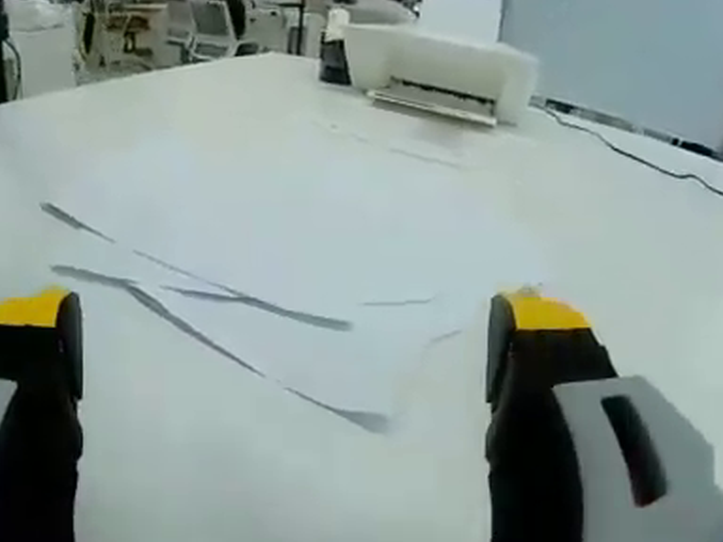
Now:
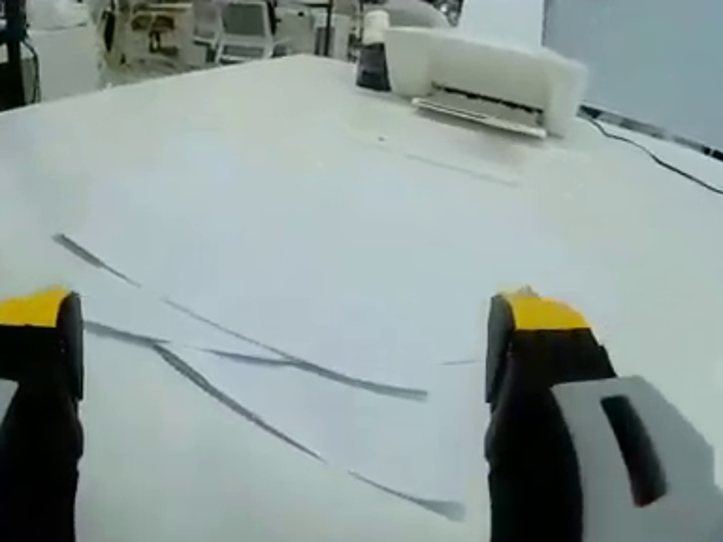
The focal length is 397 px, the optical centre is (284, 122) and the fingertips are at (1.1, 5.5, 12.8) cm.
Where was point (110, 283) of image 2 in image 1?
[90, 240]
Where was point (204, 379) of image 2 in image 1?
[169, 312]
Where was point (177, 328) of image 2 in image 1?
[147, 273]
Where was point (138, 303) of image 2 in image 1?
[112, 254]
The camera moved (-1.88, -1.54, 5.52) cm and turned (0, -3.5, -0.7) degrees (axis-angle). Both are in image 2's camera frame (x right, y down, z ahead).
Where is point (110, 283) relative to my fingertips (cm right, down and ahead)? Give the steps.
Same point in image 1: (90, 240)
Lens distortion: too large to triangulate
Depth by eye: about 23.8 cm
Right of the camera: about -12.0 cm
Down from the camera: about 11.1 cm
Offset = (right, down, depth) - fingertips = (-12.0, 11.1, 23.8) - (1.1, 5.5, 12.8) = (-13.1, 5.6, 11.0) cm
Between the fingers? no
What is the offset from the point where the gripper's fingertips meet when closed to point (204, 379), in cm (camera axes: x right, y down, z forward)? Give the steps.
Same point in image 1: (169, 312)
Lens distortion: too large to triangulate
Depth by eye: about 17.8 cm
Right of the camera: about -4.3 cm
Down from the camera: about 13.8 cm
Offset = (right, down, depth) - fingertips = (-4.3, 13.8, 17.8) - (1.1, 5.5, 12.8) = (-5.4, 8.3, 5.0) cm
Between the fingers? no
